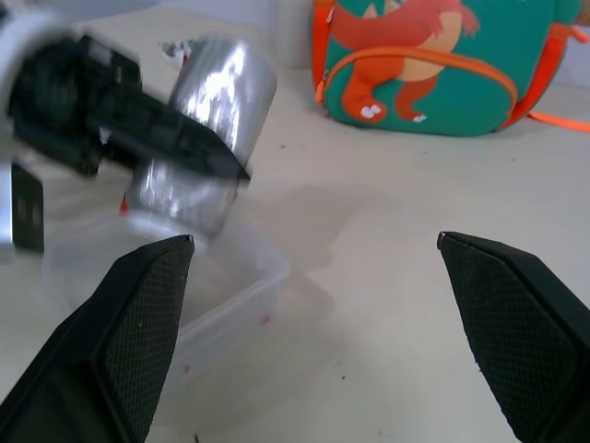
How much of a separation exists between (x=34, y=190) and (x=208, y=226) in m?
0.077

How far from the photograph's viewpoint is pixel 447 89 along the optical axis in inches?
14.68

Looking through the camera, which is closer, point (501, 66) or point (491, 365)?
point (491, 365)

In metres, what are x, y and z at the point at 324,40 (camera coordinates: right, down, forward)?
(0.038, -0.197, 0.395)

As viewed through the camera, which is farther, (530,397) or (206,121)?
(206,121)

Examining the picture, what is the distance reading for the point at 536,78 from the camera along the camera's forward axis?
37.3cm

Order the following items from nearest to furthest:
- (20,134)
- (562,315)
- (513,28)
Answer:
1. (562,315)
2. (20,134)
3. (513,28)

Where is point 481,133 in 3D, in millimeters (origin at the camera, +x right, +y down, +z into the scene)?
(218, -98, 408)

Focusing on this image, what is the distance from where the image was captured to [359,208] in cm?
30.5

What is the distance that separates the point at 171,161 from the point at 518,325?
0.474 feet

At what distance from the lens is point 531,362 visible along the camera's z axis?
0.066m

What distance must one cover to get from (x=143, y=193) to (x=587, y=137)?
1.615 ft

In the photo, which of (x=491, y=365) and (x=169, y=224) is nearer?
(x=491, y=365)

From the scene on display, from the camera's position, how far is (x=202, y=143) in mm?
165

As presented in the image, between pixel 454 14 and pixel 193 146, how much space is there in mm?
321

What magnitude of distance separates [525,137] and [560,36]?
106 millimetres

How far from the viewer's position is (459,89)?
37.2cm

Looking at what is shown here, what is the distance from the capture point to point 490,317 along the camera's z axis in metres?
0.078

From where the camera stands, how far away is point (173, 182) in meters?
0.170

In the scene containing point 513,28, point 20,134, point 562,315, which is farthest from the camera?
point 513,28

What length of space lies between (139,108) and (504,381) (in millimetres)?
158

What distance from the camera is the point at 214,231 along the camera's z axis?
190mm

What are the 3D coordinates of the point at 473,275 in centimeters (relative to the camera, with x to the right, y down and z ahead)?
(4.4, 1.3, 8.5)
